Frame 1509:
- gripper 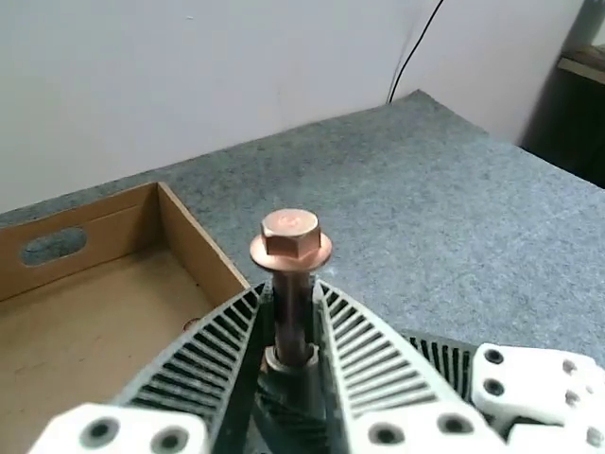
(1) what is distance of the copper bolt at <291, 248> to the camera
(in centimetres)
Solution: 11.1 cm
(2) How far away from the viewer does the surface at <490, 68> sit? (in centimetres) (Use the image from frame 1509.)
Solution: 87.0 cm
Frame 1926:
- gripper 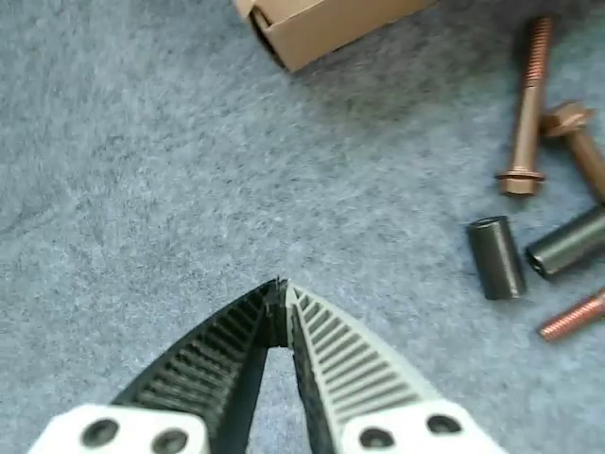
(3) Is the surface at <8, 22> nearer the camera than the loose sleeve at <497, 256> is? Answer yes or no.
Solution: No
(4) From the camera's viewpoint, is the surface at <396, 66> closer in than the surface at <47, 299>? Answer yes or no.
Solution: Yes
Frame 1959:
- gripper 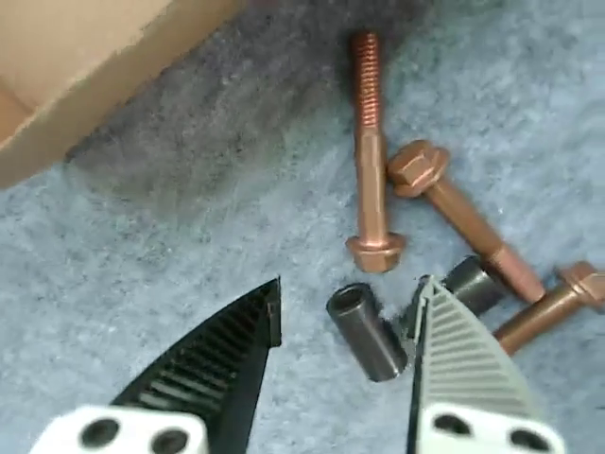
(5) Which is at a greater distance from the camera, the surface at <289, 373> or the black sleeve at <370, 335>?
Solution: The surface at <289, 373>
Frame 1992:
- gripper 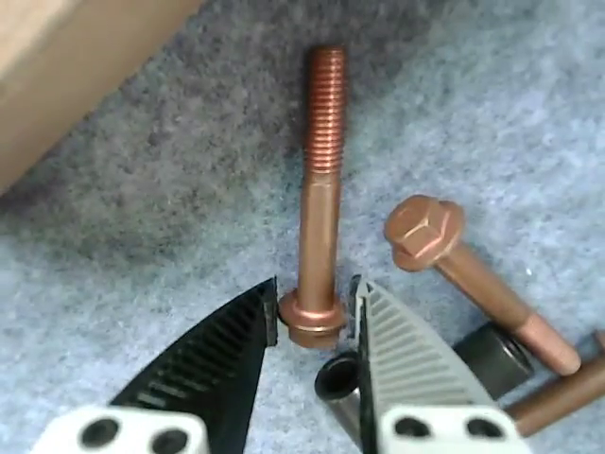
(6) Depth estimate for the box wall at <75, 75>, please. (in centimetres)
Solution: 6.4 cm
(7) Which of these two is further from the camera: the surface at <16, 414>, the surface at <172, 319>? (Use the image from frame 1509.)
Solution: The surface at <172, 319>
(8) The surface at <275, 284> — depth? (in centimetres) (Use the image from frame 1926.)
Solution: 12.8 cm
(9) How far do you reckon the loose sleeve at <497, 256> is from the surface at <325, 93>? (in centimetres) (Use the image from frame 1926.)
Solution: 10.4 cm
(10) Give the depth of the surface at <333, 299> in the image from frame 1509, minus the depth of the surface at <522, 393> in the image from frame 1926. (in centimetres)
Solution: -7.9 cm
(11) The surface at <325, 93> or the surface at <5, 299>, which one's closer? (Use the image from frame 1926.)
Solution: The surface at <325, 93>
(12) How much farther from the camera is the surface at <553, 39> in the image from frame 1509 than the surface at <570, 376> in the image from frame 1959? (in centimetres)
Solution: 82.1 cm
